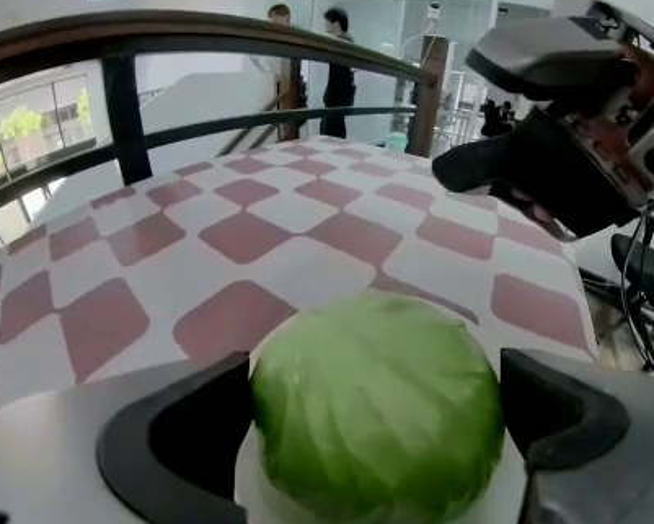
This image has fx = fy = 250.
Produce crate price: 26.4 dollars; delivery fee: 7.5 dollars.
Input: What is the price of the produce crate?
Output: 26.4 dollars
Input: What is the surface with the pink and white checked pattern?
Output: It looks like a table covered with a checked tablecloth.
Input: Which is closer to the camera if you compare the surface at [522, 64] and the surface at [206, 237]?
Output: surface at [522, 64]
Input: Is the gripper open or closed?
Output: The gripper is open, with its jaws apart on either side of a round green object.
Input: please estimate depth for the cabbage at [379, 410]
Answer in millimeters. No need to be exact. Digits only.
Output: 78
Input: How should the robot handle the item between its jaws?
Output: Hold it gently but steadily so that it isn't crushed or dropped.
